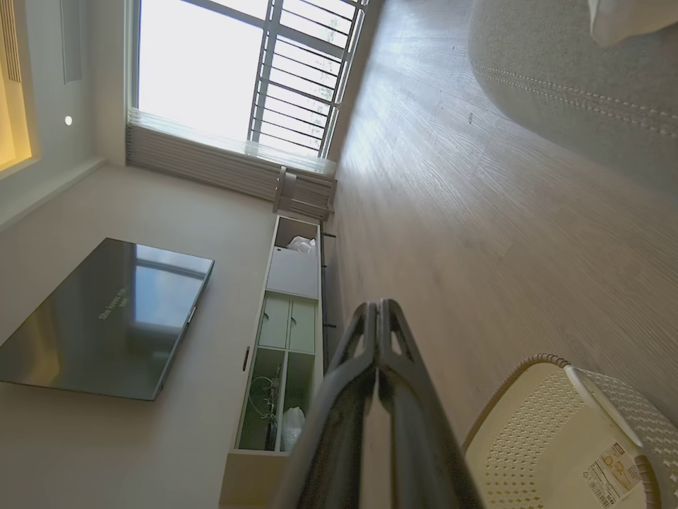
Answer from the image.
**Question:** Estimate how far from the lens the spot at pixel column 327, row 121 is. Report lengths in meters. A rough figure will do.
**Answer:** 3.43 meters, roughly.

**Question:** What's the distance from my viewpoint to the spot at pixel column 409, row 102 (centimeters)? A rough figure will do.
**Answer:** 161 centimeters.

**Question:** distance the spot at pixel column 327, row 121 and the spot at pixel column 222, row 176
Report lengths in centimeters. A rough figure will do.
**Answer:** Estimated: 112 centimeters.

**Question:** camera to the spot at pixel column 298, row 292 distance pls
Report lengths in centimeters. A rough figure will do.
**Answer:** It's 199 centimeters away.

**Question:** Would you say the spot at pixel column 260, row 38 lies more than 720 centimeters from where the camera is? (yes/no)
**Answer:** no

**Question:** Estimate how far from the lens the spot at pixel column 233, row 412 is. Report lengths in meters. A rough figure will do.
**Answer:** Its depth is about 1.71 meters.

